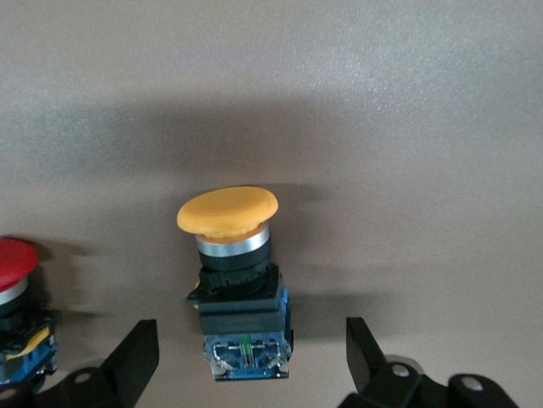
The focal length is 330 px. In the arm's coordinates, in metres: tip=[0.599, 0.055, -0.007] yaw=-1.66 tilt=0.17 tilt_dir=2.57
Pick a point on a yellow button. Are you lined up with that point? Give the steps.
Yellow button: pixel (223, 212)
Spot straight below the gripper: (251, 325)
Error right in the picture ≈ -0.005 m
Error up in the picture ≈ 0.066 m
Picture right, in the arm's axes = (cos(yaw), sin(yaw)) = (cos(-1.66), sin(-1.66)) = (-0.089, -0.996)
Picture up, in the arm's axes = (-sin(yaw), cos(yaw)) = (0.996, -0.089)
Move = error right · picture right + error up · picture up = -0.005 · (-0.089, -0.996) + 0.066 · (0.996, -0.089) = (0.066, -0.001) m
Goal = tip + move = (0.599, 0.055) + (0.066, -0.001) = (0.665, 0.054) m
Length of the move = √(0.066² + (-0.001)²) = 0.066 m
Lined up (within 0.02 m)? 0.066 ≥ 0.02, so no
